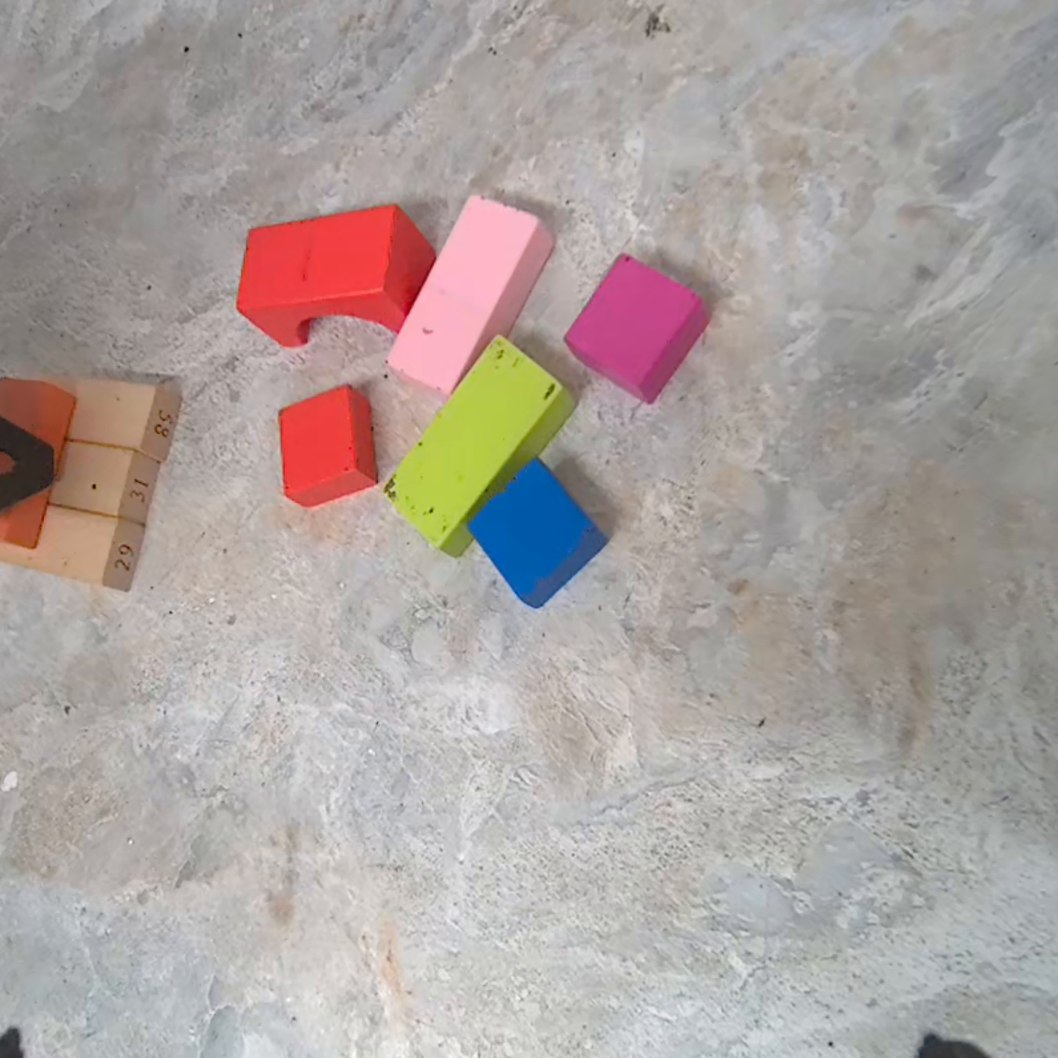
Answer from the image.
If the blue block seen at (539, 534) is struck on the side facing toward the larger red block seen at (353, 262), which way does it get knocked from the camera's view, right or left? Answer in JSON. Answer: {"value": "right"}
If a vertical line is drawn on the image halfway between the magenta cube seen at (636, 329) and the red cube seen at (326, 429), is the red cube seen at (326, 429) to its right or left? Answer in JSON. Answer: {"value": "left"}
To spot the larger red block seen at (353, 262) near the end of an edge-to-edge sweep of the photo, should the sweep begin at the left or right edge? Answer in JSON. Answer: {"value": "right"}
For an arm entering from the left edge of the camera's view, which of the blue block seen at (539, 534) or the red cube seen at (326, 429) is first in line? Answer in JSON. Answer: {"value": "the red cube"}
